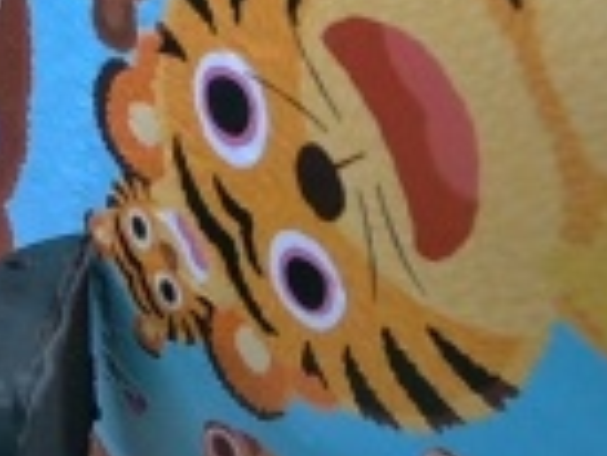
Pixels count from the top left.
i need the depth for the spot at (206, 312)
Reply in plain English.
The depth is 86 millimetres.
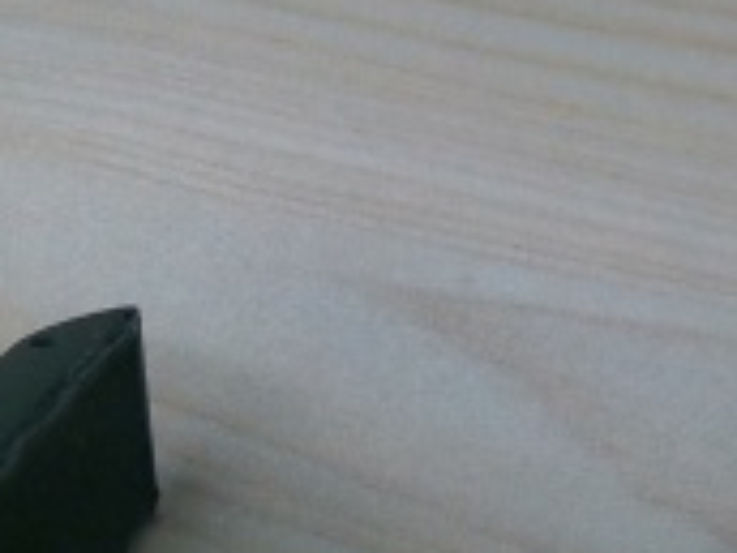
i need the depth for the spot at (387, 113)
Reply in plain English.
The depth is 131 millimetres.
